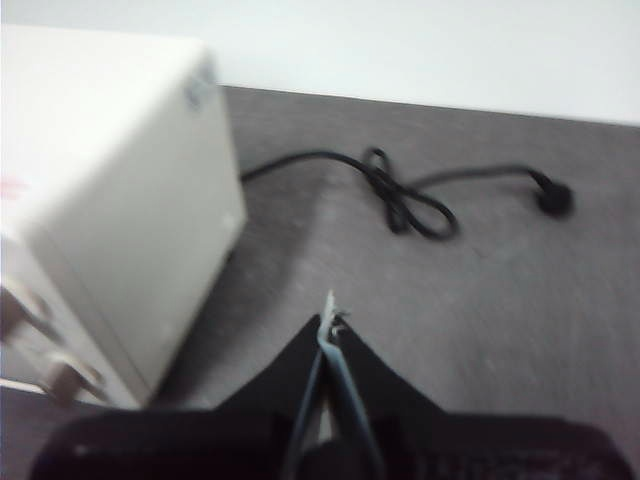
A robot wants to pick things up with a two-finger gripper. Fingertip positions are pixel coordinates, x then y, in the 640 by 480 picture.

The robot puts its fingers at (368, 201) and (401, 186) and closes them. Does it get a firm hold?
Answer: Yes

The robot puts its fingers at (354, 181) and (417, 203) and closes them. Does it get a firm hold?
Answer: No

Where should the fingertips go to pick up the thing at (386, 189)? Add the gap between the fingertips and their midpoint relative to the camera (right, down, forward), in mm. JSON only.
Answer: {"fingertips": [[363, 209], [404, 175]], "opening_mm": 76, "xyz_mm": [61, -51, 488]}

